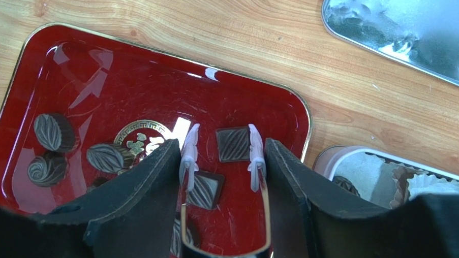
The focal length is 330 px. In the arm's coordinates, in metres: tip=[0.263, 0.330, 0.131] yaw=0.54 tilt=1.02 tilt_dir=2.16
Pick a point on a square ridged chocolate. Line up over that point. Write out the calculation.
Square ridged chocolate: at (233, 137)
Where the gripper would land: (234, 152)
Gap right in the image ≈ 0.000 m
Gap up in the image ≈ 0.012 m
Image right, in the arm's axes = (cos(yaw), sin(yaw)) = (cos(0.54), sin(0.54)) = (0.858, 0.514)
Image up, in the arm's axes = (-sin(yaw), cos(yaw)) = (-0.514, 0.858)
Move = gap right × image right + gap up × image up = 0.000 × (0.858, 0.514) + 0.012 × (-0.514, 0.858) = (-0.006, 0.010) m
Goal = tip + move = (0.263, 0.330) + (-0.006, 0.010) = (0.257, 0.340) m
Distance to move = √((-0.006)² + 0.010²) = 0.012 m
Lined up before moving (within 0.02 m)? 0.012 < 0.02, so yes
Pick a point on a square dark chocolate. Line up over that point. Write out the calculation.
Square dark chocolate: at (204, 195)
Where the gripper would land: (234, 152)
Gap right in the image ≈ -0.023 m
Gap up in the image ≈ -0.032 m
Image right, in the arm's axes = (cos(yaw), sin(yaw)) = (cos(0.54), sin(0.54)) = (0.858, 0.514)
Image up, in the arm's axes = (-sin(yaw), cos(yaw)) = (-0.514, 0.858)
Move = gap right × image right + gap up × image up = -0.023 × (0.858, 0.514) + (-0.032) × (-0.514, 0.858) = (-0.003, -0.039) m
Goal = tip + move = (0.263, 0.330) + (-0.003, -0.039) = (0.260, 0.291) m
Distance to move = √((-0.003)² + (-0.039)²) = 0.039 m
Lined up before moving (within 0.02 m)? 0.039 ≥ 0.02, so no
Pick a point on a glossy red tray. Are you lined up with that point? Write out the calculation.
Glossy red tray: at (129, 91)
Where the gripper would land: (234, 152)
Gap right in the image ≈ -0.087 m
Gap up in the image ≈ 0.051 m
Image right, in the arm's axes = (cos(yaw), sin(yaw)) = (cos(0.54), sin(0.54)) = (0.858, 0.514)
Image up, in the arm's axes = (-sin(yaw), cos(yaw)) = (-0.514, 0.858)
Move = gap right × image right + gap up × image up = -0.087 × (0.858, 0.514) + 0.051 × (-0.514, 0.858) = (-0.101, -0.001) m
Goal = tip + move = (0.263, 0.330) + (-0.101, -0.001) = (0.162, 0.329) m
Distance to move = √((-0.101)² + (-0.001)²) = 0.101 m
Lined up (within 0.02 m)? 0.101 ≥ 0.02, so no
